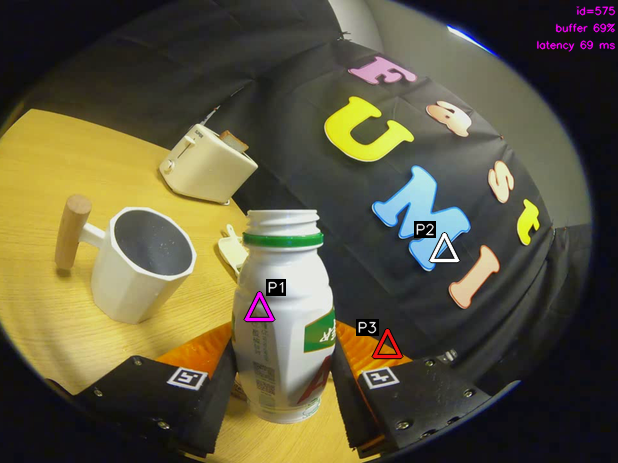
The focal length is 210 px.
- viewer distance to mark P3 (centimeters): 67.4
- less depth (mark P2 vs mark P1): mark P1
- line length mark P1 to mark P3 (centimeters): 82.1
